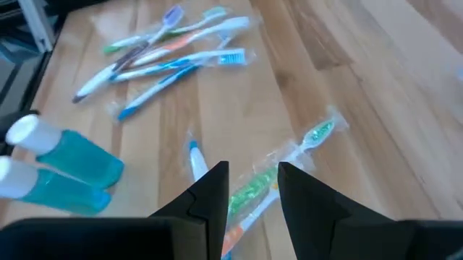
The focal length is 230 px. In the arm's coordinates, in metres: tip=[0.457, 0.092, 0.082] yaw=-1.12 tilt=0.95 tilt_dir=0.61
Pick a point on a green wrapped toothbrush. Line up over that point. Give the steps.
Green wrapped toothbrush: pixel (249, 189)
Where the gripper would land: (270, 216)
Offset right in the image ≈ -0.015 m
Offset up in the image ≈ 0.023 m
Image right, in the arm's axes = (cos(yaw), sin(yaw)) = (cos(-1.12), sin(-1.12)) = (0.436, -0.900)
Image up, in the arm's axes = (-sin(yaw), cos(yaw)) = (0.900, 0.436)
Move = offset right · image right + offset up · image up = -0.015 · (0.436, -0.900) + 0.023 · (0.900, 0.436) = (0.014, 0.024) m
Target = tip + move = (0.457, 0.092) + (0.014, 0.024) = (0.471, 0.116) m
Length of the move = √(0.014² + 0.024²) = 0.028 m
Lined up to begin with (within 0.02 m)? 0.028 ≥ 0.02, so no
